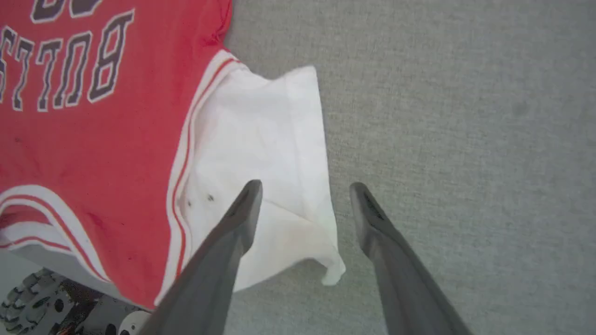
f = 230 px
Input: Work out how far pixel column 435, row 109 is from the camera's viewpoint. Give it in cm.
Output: 12.9 cm.
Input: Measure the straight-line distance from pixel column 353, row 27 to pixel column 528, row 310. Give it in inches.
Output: 7.4 in.
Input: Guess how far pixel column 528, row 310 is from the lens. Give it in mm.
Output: 117 mm.
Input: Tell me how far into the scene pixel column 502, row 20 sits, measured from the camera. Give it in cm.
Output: 12.8 cm.
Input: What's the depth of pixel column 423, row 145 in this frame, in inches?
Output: 5.1 in.
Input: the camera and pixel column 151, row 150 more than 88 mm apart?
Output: Yes.
